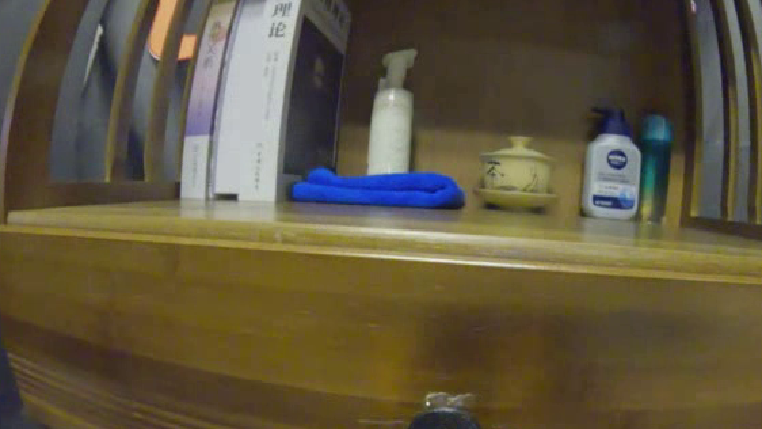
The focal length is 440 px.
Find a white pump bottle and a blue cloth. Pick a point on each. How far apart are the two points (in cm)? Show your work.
White pump bottle: pixel (389, 120), depth ≈ 42.3 cm
Blue cloth: pixel (426, 190), depth ≈ 34.7 cm
Gap in the image plane ≈ 11.1 cm
Depth gap = 42.3 - 34.7 = 7.6 cm
Straight-line distance = sqrt(gap in the image plane^2 + depth gap^2) = sqrt(11.1^2 + 7.6^2) = 13.5 cm
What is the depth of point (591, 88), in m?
0.453
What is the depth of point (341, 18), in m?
0.402
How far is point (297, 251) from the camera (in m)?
0.144
